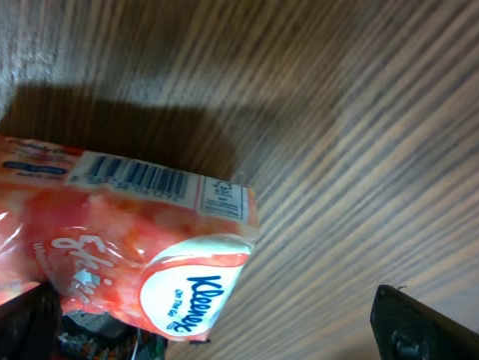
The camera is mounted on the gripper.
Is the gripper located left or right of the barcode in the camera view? right
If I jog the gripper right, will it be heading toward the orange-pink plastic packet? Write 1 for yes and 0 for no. 0
